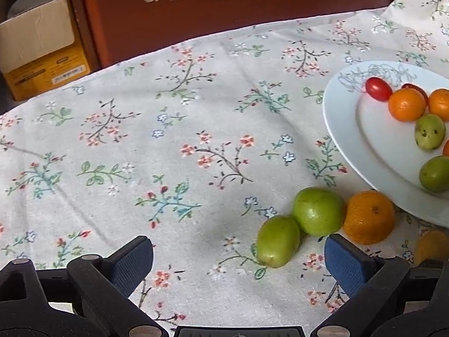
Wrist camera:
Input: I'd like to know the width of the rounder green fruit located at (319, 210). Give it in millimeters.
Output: Around 31 mm
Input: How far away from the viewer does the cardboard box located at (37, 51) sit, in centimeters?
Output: Around 35.3 cm
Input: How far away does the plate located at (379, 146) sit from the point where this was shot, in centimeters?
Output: Around 23.8 cm
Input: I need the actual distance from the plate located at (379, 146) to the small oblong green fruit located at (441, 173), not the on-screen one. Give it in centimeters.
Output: Around 5.7 cm
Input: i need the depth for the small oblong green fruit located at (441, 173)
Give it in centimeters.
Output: Around 19.4 cm
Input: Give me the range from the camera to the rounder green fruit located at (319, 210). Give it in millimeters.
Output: Around 180 mm
